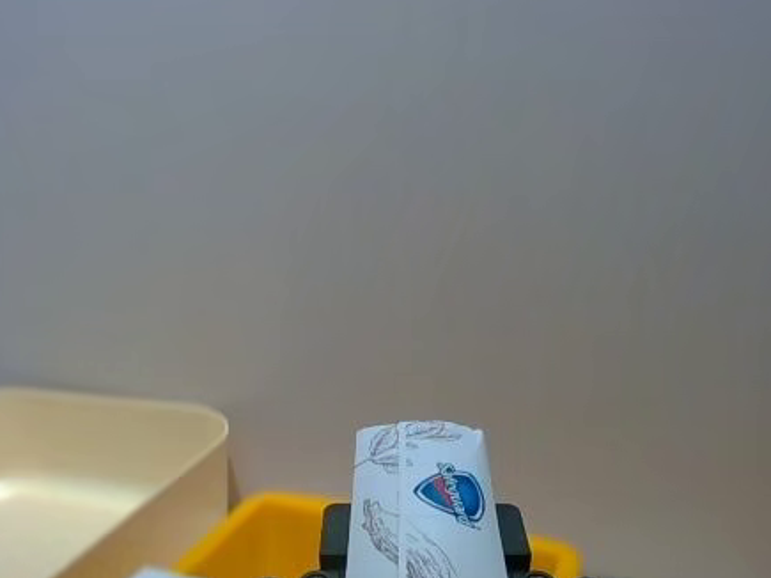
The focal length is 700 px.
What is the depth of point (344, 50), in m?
0.377
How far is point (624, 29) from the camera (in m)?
0.330
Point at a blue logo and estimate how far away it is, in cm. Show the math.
Position in the image: (451, 490)
Opposite edges: (428, 477), (483, 509)
Size in pixels = sqrt((483 - 428)^2 + (509 - 477)^2) = 64 px
True size: about 1.4 cm
Distance = focal length * true size / size in pixels = 700 * 1.4 / 64 = 15.3 cm
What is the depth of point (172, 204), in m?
0.449
